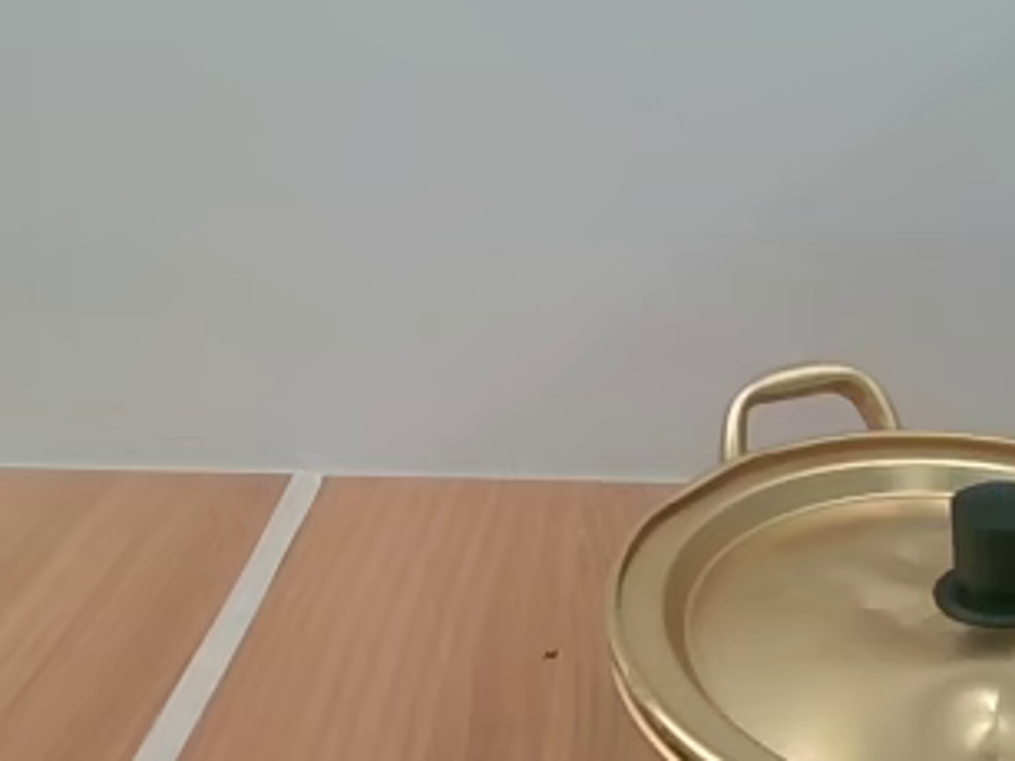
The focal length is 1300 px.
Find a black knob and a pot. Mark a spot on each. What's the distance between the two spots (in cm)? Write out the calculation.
Black knob: at (1000, 587), depth ≈ 27.5 cm
Pot: at (1013, 719), depth ≈ 25.5 cm
Offset in the image plane ≈ 2.6 cm
Depth offset = 27.5 - 25.5 = 2.0 cm
Distance = √(offset in the image plane² + depth offset²) = √(2.6² + 2.0²) = 3.3 cm
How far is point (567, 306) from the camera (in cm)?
46.9
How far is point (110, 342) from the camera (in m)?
0.483
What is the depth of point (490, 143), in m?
0.440
